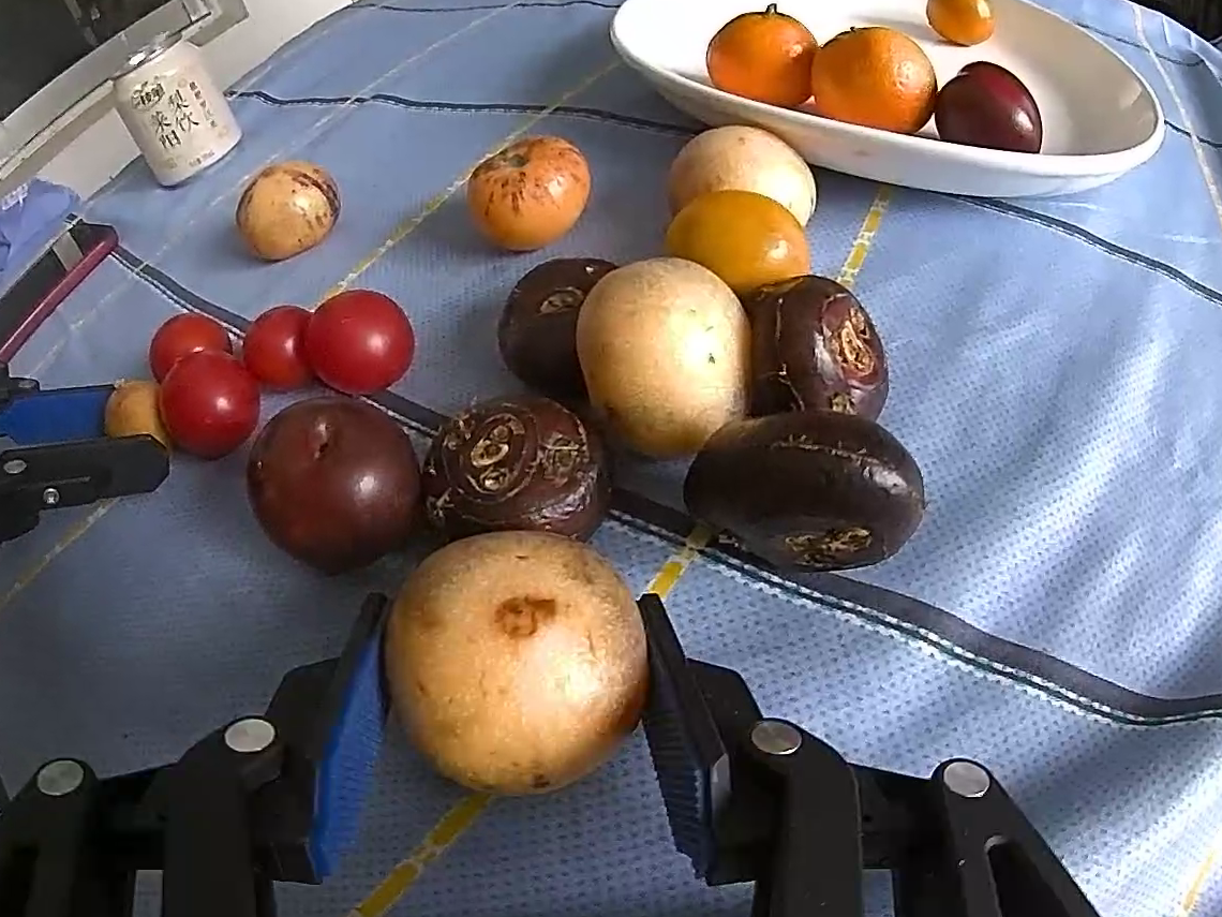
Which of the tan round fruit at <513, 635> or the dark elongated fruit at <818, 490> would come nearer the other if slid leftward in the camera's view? the dark elongated fruit
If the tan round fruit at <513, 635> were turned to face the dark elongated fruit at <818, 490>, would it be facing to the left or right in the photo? right
